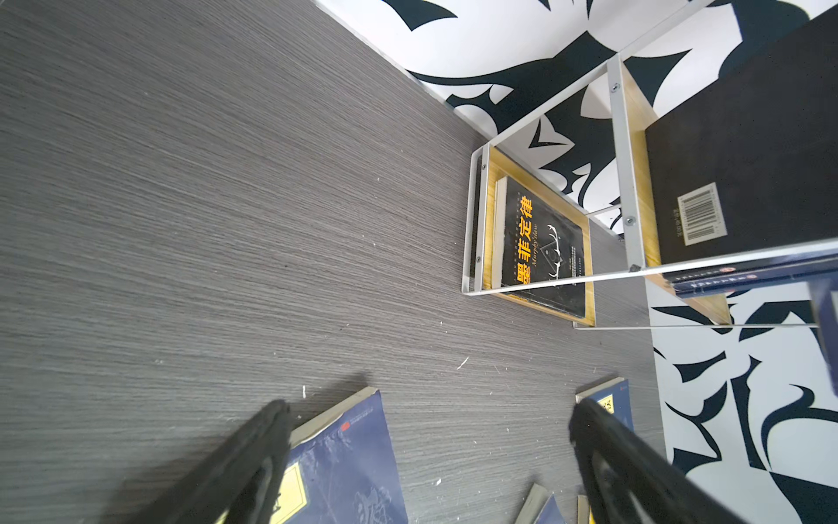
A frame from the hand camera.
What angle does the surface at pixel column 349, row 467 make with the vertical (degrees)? Approx. 85 degrees.
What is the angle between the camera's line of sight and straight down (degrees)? Approx. 37 degrees.
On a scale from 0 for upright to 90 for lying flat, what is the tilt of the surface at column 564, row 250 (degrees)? Approx. 88 degrees.
